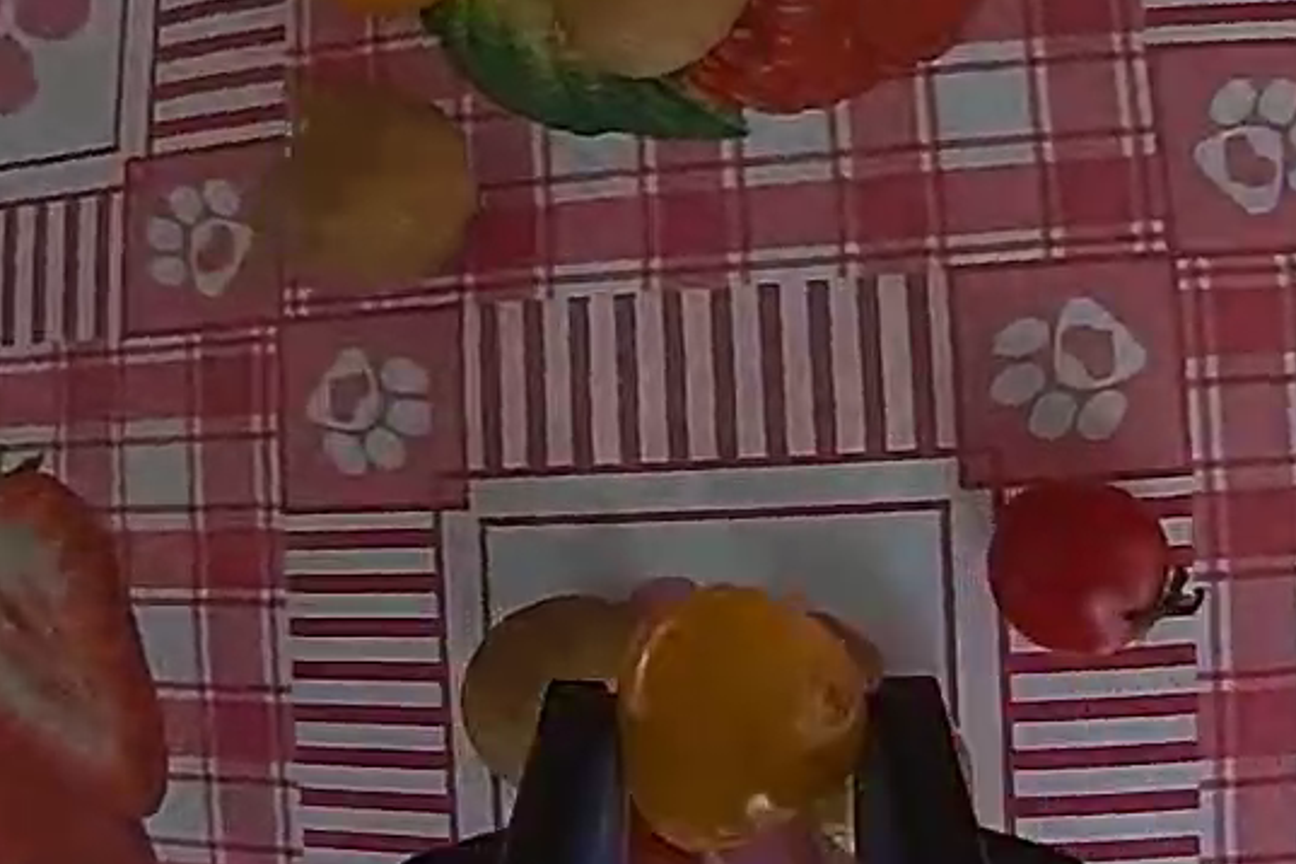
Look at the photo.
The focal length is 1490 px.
### What's the actual width across the red tomato near (1082,565), in inches?
Around 0.9 inches

### distance from camera to the red tomato near (1082,565), in inches?
Around 6.6 inches

